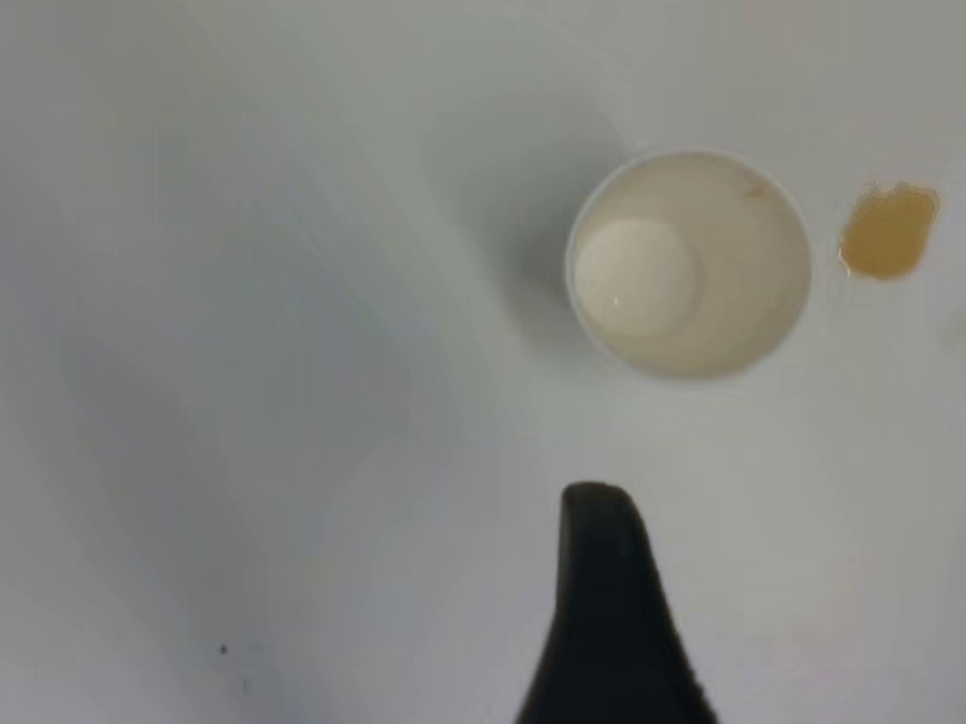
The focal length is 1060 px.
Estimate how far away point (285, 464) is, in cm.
51.9
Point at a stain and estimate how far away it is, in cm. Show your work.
Position in the image: (883, 245)
Endpoints: (871, 277), (904, 182)
Size in pixels = sqrt((904 - 871)**2 + (277 - 182)**2) = 101 px
Real size ~ 4.8 cm
Depth = focal length * real size / size in pixels = 1060 * 4.8 / 101 = 50.4 cm
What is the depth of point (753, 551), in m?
0.510
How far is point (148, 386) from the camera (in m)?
0.521
